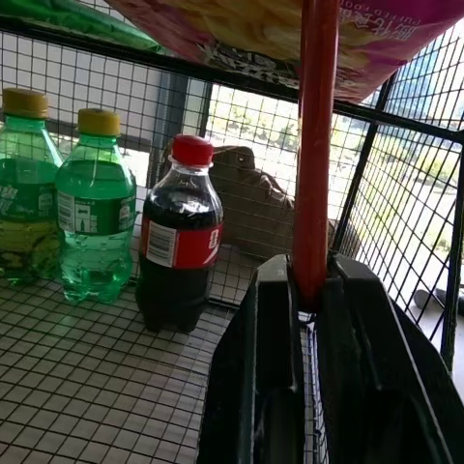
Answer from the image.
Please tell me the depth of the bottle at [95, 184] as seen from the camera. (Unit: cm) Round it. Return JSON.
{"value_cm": 29}

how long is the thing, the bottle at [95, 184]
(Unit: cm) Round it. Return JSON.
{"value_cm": 16}

